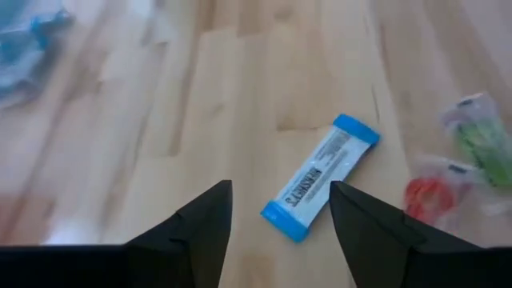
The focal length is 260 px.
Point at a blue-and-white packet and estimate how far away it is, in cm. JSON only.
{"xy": [320, 176], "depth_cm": 17.3}
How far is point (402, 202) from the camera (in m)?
0.161
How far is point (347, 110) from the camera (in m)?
0.201
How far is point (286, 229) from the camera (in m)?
0.166
